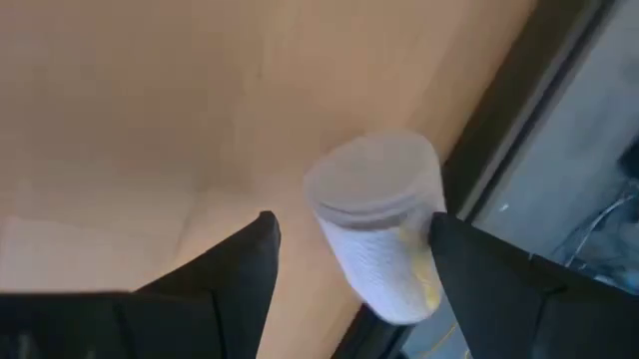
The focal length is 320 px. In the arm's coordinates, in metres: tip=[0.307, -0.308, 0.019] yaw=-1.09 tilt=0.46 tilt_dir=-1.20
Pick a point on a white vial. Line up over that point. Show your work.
White vial: pixel (379, 224)
Going straight down, the gripper lands at: (350, 231)
Error right in the image ≈ 0.004 m
Error up in the image ≈ 0.007 m
Image right, in the arm's axes = (cos(yaw), sin(yaw)) = (cos(-1.09), sin(-1.09)) = (0.462, -0.887)
Image up, in the arm's axes = (-sin(yaw), cos(yaw)) = (0.887, 0.462)
Move = error right * image right + error up * image up = 0.004 * (0.462, -0.887) + 0.007 * (0.887, 0.462) = (0.008, 0.000) m
Goal = tip + move = (0.307, -0.308) + (0.008, 0.000) = (0.315, -0.308) m
Length of the move = sqrt(0.008^2 + 0.000^2) = 0.008 m
Lined up already (within 0.02 m)? 0.008 < 0.02, so yes
